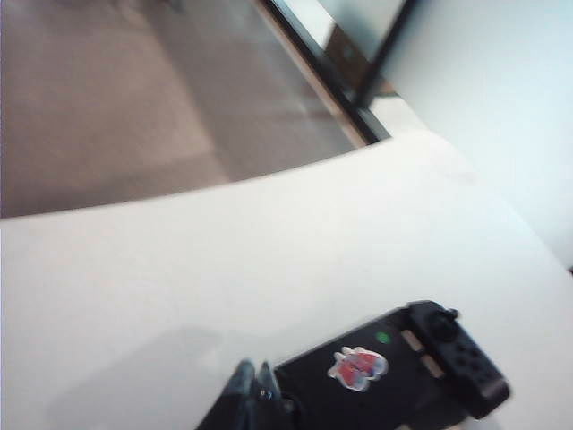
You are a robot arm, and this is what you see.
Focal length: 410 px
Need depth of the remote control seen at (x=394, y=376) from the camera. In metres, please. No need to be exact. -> About 0.33 m.
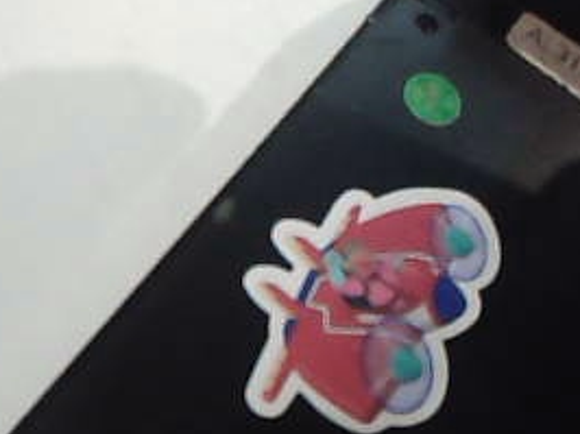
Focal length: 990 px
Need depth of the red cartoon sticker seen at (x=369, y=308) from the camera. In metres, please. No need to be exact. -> About 0.14 m.
